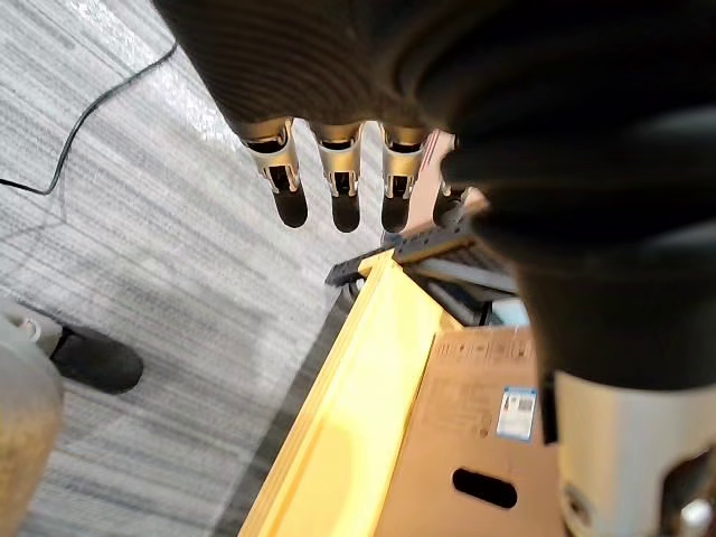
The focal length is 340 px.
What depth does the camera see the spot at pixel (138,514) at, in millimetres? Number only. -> 470
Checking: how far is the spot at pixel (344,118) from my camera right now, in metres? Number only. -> 0.082
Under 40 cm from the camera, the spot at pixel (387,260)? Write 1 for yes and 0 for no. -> 0
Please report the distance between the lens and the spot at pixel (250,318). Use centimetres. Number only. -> 61.1
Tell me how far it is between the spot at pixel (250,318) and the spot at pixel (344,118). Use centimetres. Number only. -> 57.8
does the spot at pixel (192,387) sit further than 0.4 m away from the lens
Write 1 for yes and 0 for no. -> 1
